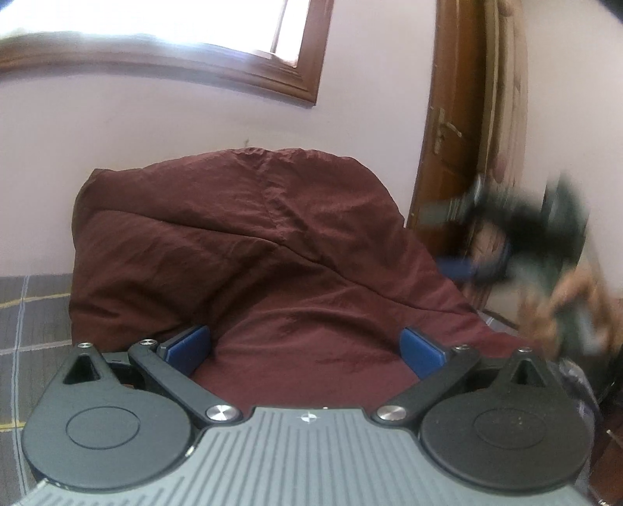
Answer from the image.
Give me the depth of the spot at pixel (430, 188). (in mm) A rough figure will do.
Around 956 mm.

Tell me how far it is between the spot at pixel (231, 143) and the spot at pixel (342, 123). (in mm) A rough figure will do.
Around 286 mm.

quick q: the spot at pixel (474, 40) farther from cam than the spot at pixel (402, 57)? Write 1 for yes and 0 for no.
1

